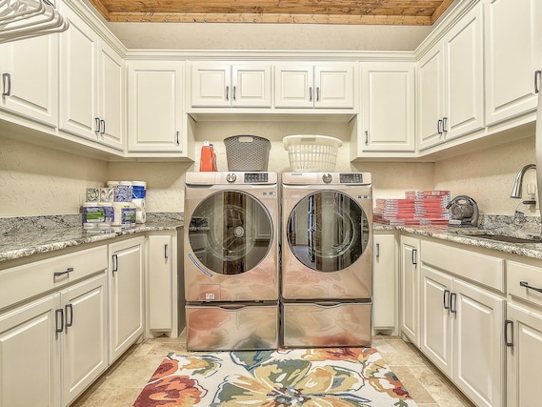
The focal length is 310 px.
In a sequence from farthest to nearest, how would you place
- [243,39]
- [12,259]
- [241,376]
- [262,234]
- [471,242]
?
[243,39] > [262,234] > [241,376] > [471,242] > [12,259]

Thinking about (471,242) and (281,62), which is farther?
(281,62)

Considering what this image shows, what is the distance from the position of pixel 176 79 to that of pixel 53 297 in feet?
6.14

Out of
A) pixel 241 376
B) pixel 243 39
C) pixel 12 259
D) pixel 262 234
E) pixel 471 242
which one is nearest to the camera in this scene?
pixel 12 259

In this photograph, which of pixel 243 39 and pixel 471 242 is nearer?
pixel 471 242

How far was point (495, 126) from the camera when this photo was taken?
5.48 feet

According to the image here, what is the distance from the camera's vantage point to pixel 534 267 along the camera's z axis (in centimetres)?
109

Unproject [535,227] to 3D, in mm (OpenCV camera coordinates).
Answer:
(1514, 136, 1694)

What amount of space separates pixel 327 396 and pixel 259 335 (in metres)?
0.67

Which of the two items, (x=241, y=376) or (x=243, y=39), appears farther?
(x=243, y=39)

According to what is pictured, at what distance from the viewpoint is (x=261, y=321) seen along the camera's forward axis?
7.19ft

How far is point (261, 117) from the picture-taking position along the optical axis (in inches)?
111

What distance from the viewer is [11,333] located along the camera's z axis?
1140 millimetres

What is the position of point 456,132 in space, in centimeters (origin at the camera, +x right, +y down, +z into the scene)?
(124, -48, 199)

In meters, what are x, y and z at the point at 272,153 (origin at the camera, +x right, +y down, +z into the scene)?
(0.02, -0.47, 2.90)

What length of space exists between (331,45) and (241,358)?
2617mm

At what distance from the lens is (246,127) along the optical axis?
9.51 ft

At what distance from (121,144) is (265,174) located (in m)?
1.23

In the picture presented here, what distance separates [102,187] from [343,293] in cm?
226

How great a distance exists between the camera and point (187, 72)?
2.55 m

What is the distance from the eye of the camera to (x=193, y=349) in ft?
7.16

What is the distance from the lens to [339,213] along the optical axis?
2.21m

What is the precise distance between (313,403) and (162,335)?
1.36 metres
